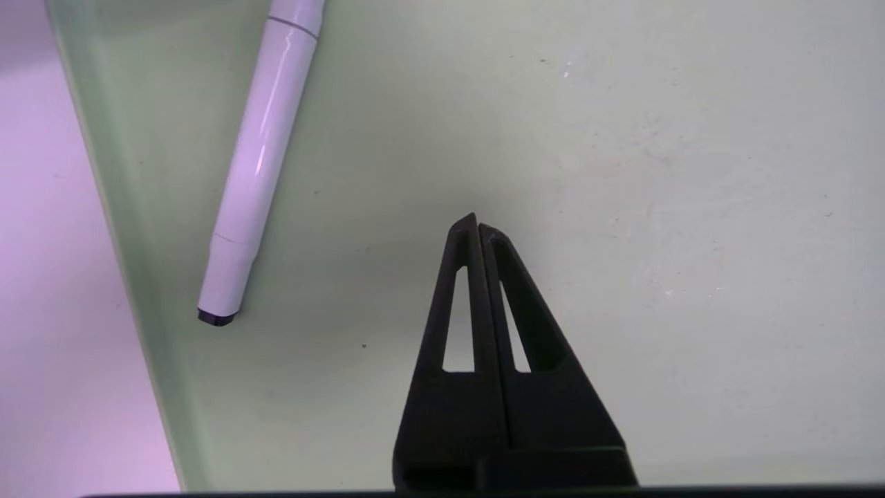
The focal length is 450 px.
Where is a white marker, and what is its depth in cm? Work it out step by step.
Position in the image: (293, 23)
Edges: (234, 154), (280, 165)
Size in the image = sqrt((280 - 234)**2 + (165 - 154)**2) = 47 px
Physical size ~ 1.7 cm
Depth = focal length * physical size / size in the image = 450 * 1.7 / 47 = 16.3 cm
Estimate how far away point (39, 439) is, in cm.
21.2
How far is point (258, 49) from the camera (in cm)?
17.2
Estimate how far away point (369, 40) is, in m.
0.17
